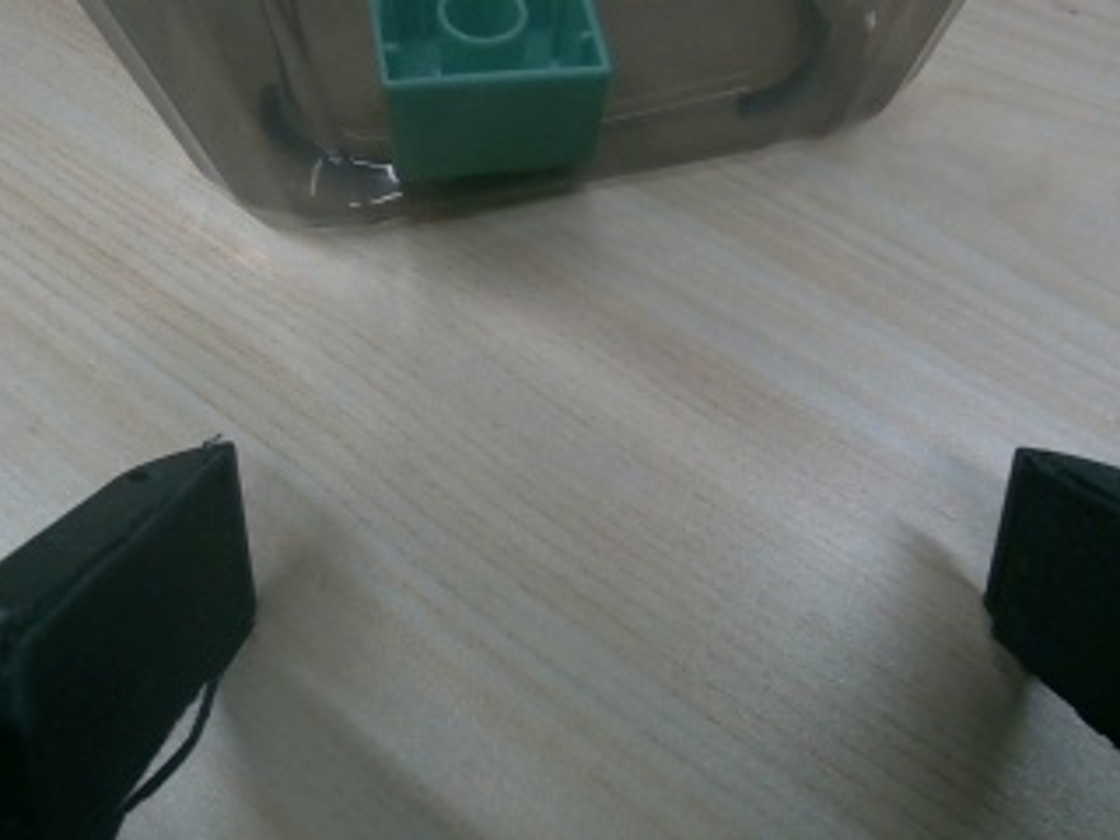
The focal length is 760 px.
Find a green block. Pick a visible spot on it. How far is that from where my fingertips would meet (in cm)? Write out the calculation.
Where the fingertips would meet: at (608, 463), depth ≈ 11.2 cm
Green block: at (495, 64), depth ≈ 10.7 cm
Ahead = object depth - fingertip depth = 10.7 - 11.2 = -0.5 cm
Right of the fingertips ≈ -1.6 cm
Down from the fingertips ≈ -5.7 cm
Total distance = √(ahead² + right² + down²) = √((-0.5)² + (-1.6)² + (-5.7)²) = 5.9 cm
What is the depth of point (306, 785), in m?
0.087
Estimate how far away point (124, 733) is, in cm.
6.3
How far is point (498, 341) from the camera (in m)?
0.115
